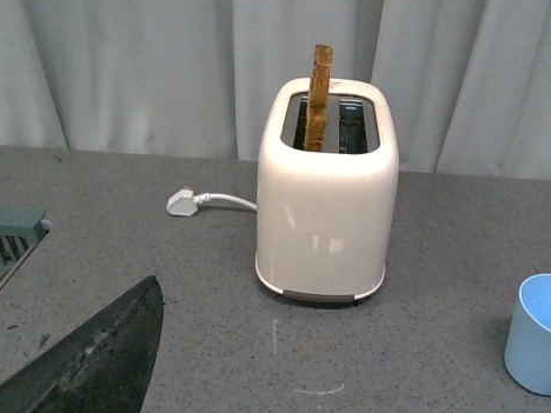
| measured depth of the cream toaster at column 327, row 195 | 0.40 meters |
| the surface at column 103, row 160 distance to camera | 0.73 meters |
| deeper object, the surface at column 326, row 381 vs the surface at column 218, row 42 | The surface at column 218, row 42 |
| the white plug at column 183, row 202 camera depth | 0.59 meters |
| the cream toaster at column 327, row 195 to the white plug at column 183, row 202 dist | 0.25 meters |
| the surface at column 320, row 180 z distance from camera | 0.39 meters |
